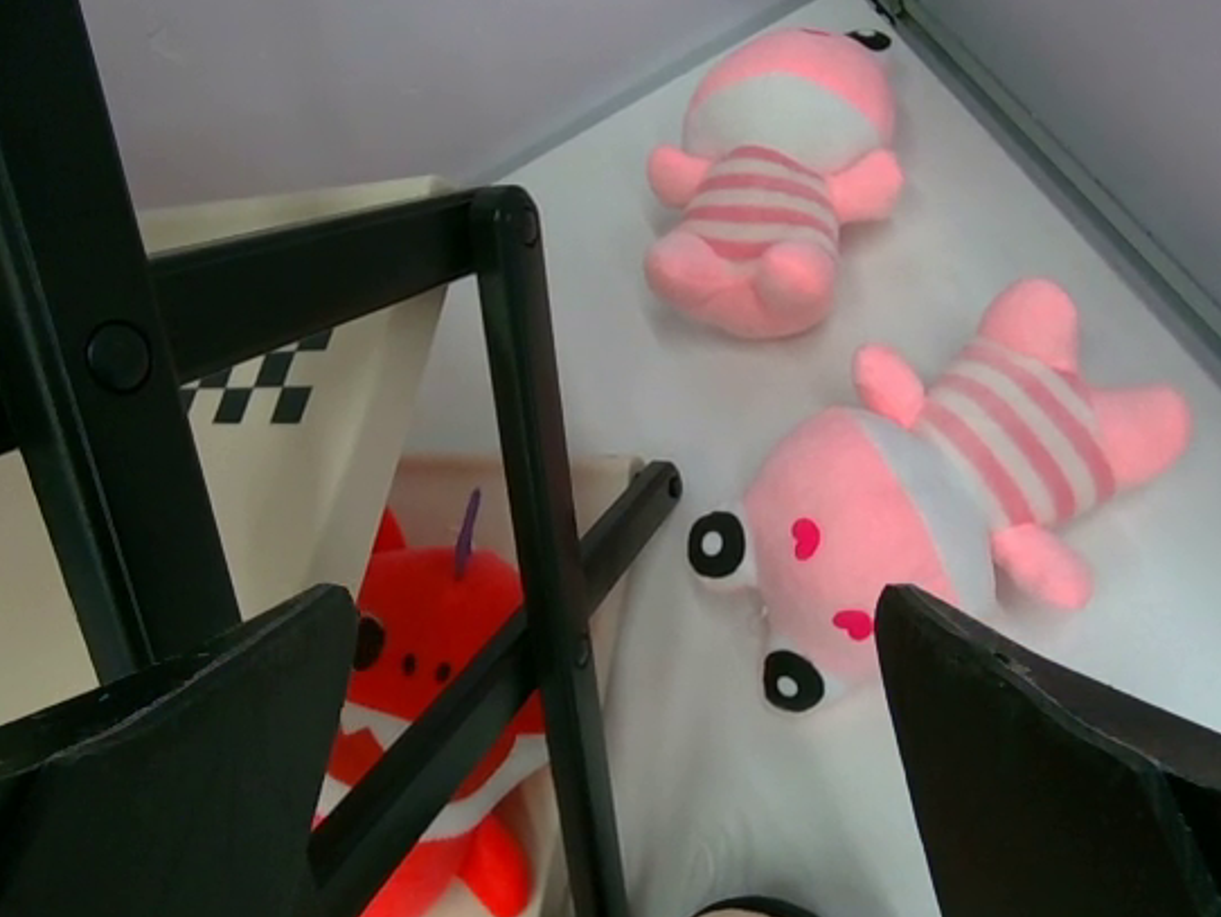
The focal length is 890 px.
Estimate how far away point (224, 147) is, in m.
0.546
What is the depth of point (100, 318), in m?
0.143
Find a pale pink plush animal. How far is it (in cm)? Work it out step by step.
Location: (938, 485)
Opposite edges: (717, 582), (1177, 392)
Size in pixels = sqrt((1177 - 717)^2 + (582 - 392)^2) = 498 px
True size: about 19.5 cm
Depth = focal length * true size / size in pixels = 890 * 19.5 / 498 = 34.8 cm
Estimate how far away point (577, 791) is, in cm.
32.7
